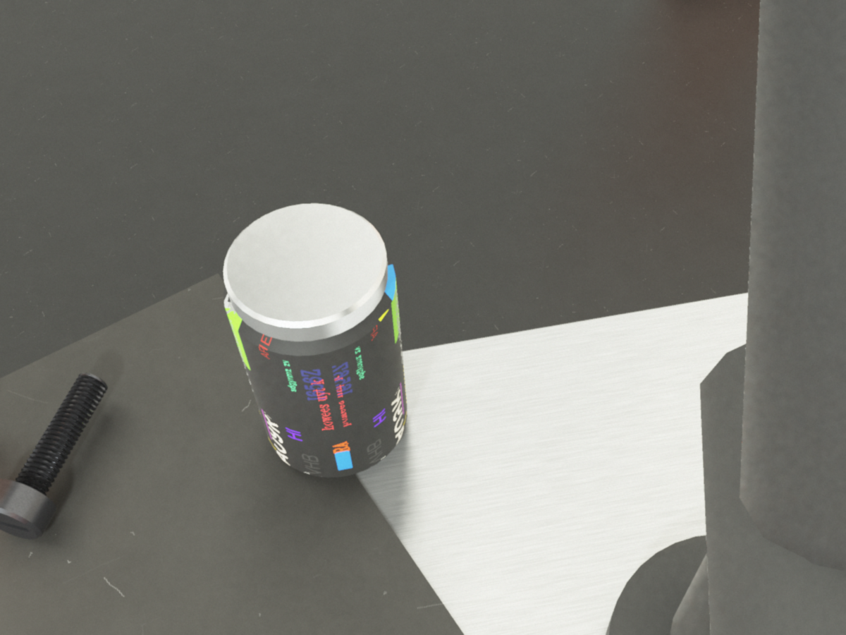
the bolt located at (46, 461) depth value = 0.538 m
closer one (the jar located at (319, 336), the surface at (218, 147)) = The jar located at (319, 336)
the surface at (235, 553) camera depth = 0.528 m
